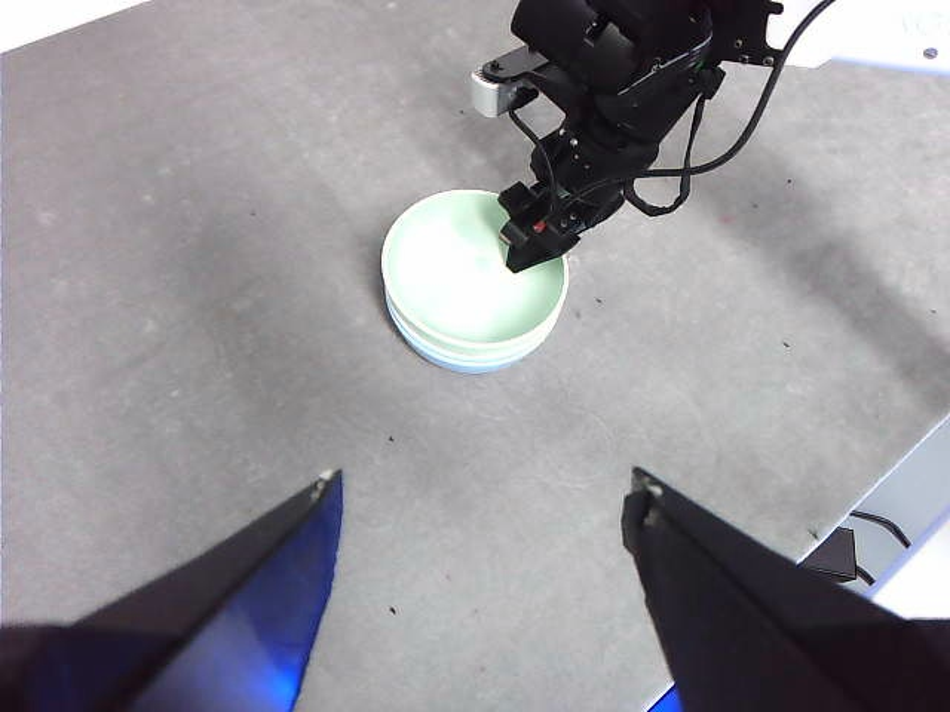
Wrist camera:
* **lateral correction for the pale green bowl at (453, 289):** Left.
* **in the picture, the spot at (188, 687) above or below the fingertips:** Below.
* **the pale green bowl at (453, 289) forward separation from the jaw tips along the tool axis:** 41cm.
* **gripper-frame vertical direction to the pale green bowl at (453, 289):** Down.
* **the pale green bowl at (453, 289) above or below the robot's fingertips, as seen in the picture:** Above.
